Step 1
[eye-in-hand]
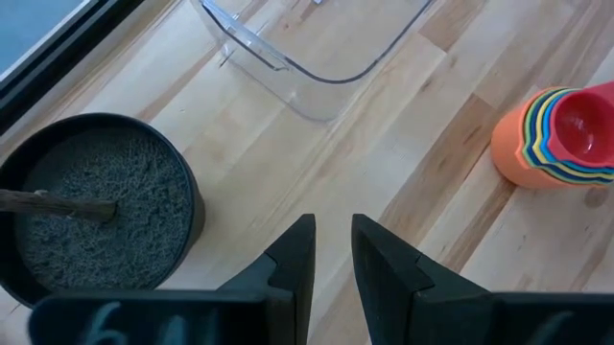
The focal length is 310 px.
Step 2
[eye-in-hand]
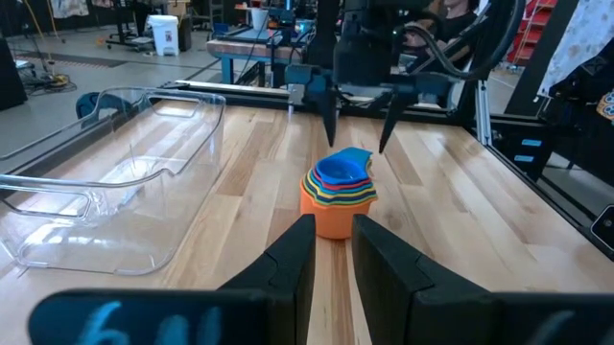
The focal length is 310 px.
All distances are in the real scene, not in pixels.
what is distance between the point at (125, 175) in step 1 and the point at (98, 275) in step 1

6.4 centimetres

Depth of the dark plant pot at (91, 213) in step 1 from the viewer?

17.7 centimetres

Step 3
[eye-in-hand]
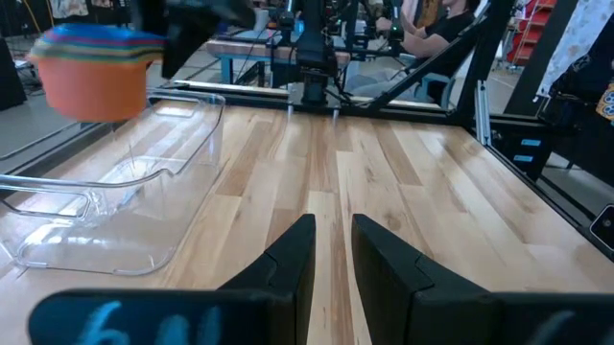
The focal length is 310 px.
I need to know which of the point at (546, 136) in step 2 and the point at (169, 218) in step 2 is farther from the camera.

the point at (546, 136) in step 2

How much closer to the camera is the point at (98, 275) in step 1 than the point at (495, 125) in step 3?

54.8 centimetres

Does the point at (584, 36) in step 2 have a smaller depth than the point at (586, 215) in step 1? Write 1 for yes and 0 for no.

0

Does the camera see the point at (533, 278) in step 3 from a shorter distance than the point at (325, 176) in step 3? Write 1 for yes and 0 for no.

1

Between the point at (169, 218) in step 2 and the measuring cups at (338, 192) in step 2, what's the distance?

20.2 centimetres

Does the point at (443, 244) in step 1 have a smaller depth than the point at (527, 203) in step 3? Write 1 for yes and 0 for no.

1

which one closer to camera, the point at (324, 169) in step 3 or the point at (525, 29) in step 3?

the point at (324, 169) in step 3

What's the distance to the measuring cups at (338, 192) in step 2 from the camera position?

32.3 centimetres

